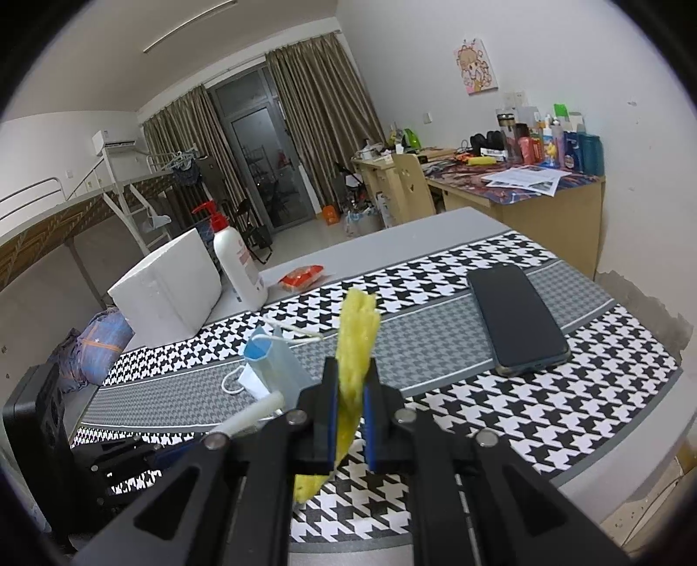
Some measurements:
pixel (475, 495) camera distance (cm)	5
distance camera to pixel (178, 208) (cm)	339
farther from lens, pixel (356, 213) or pixel (533, 391)	pixel (356, 213)
depth reading for pixel (393, 146) (cm)	247
pixel (356, 213) to pixel (381, 331) dist (cm)	237
